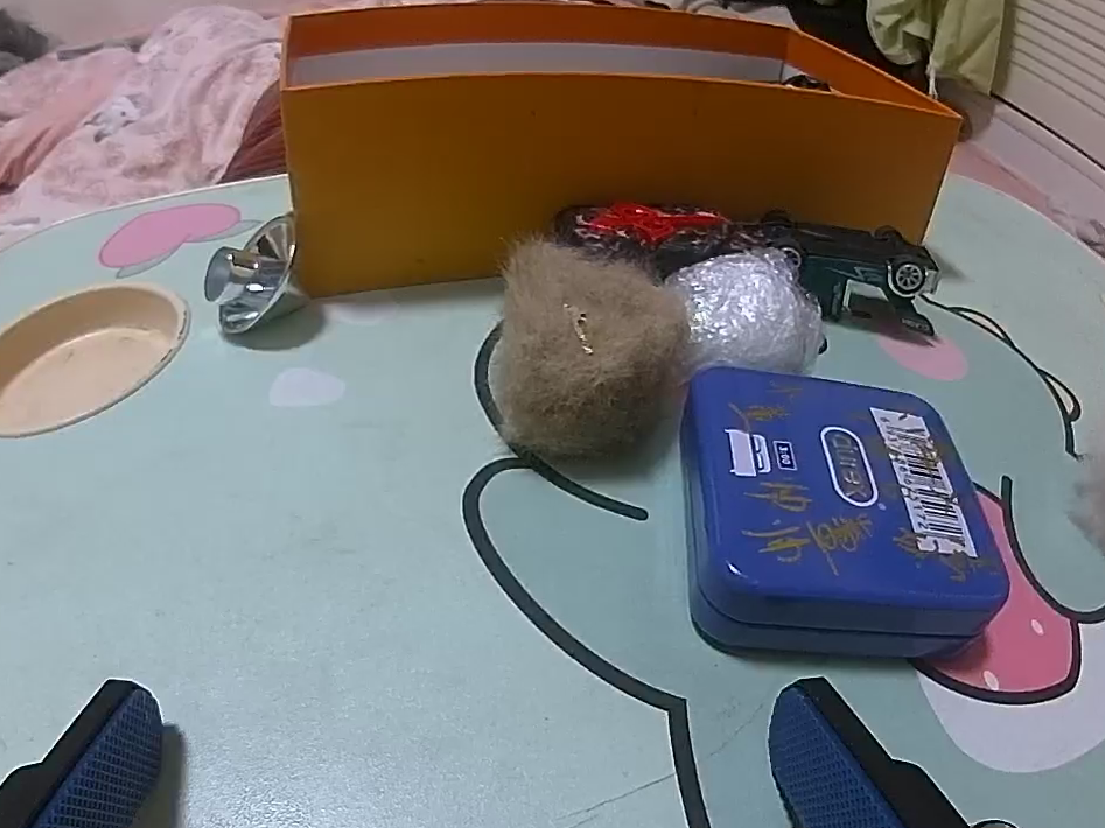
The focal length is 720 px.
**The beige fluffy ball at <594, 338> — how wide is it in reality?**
That'd be about 1.6 inches.

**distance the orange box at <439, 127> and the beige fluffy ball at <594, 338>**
The distance is about 3.1 inches.

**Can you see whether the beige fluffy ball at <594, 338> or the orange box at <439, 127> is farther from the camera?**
the orange box

